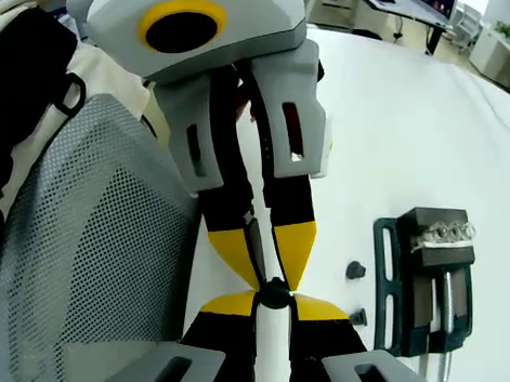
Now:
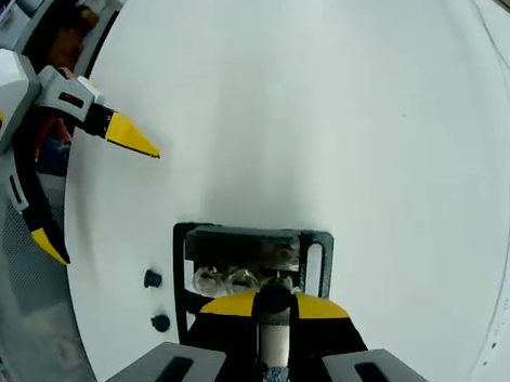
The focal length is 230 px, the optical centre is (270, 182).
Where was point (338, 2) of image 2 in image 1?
[418, 93]
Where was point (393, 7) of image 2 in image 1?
[444, 97]
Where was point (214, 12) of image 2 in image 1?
[349, 84]
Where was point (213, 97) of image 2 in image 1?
[376, 139]
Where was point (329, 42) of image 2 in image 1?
[424, 118]
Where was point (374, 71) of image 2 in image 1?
[448, 136]
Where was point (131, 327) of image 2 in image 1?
hidden
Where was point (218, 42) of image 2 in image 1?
[363, 105]
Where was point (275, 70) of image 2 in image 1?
[405, 130]
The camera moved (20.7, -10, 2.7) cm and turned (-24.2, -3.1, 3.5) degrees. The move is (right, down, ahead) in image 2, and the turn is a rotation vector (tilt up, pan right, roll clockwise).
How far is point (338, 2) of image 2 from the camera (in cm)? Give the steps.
Match in image 1: (418, 93)
Lens distortion: too large to triangulate
Depth by eye ≈ 21.0 cm
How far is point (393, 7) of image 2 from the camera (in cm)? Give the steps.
Match in image 1: (444, 97)
Lens distortion: too large to triangulate
Depth by eye ≈ 20.6 cm
